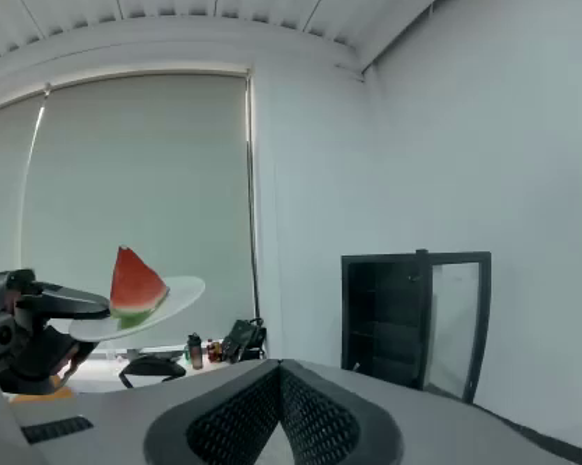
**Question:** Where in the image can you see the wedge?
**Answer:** (136,282)

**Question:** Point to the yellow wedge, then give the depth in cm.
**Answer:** yellow wedge not found

